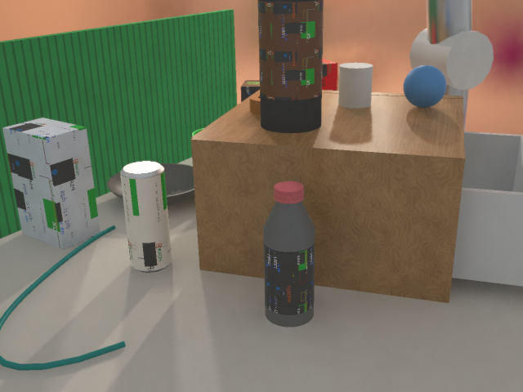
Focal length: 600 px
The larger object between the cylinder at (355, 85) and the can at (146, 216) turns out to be the can.
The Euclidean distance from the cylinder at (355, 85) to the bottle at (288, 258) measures 31 centimeters.
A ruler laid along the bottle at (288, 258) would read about 16 centimeters.
